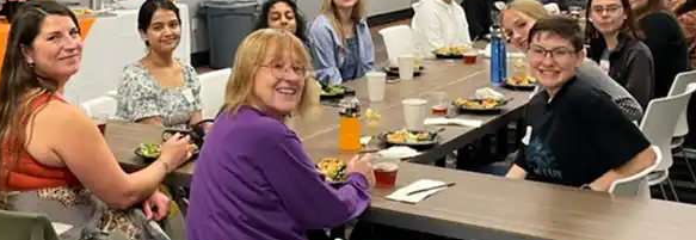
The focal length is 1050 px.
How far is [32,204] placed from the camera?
2.57m

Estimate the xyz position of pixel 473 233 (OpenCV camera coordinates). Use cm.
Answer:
(28, 25, 233)

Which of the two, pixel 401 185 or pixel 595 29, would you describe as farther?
pixel 595 29

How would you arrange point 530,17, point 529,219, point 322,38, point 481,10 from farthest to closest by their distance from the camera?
point 481,10, point 322,38, point 530,17, point 529,219

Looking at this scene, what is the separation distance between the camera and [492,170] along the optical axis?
4.29 meters

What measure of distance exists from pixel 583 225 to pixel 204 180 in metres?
0.85

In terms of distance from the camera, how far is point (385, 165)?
2.66 m

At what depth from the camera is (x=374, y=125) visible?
346 centimetres

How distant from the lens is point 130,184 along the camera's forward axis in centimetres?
265

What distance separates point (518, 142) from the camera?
466cm

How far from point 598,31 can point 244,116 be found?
2.45 meters

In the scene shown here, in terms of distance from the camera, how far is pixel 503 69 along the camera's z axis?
14.9ft

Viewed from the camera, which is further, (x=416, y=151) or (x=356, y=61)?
(x=356, y=61)

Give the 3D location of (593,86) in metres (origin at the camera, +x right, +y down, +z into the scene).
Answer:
(0.68, -0.09, 2.93)

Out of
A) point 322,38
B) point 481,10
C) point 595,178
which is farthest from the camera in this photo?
point 481,10

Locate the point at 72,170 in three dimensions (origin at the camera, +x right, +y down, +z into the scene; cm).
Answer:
(-67, 12, 254)

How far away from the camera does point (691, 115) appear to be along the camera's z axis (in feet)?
16.7

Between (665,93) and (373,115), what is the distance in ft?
6.17

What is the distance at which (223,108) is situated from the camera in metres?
2.48

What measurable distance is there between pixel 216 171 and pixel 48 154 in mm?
452

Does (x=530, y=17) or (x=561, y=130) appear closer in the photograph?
(x=561, y=130)

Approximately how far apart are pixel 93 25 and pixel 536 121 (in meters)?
4.56

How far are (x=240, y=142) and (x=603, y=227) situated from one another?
2.68ft
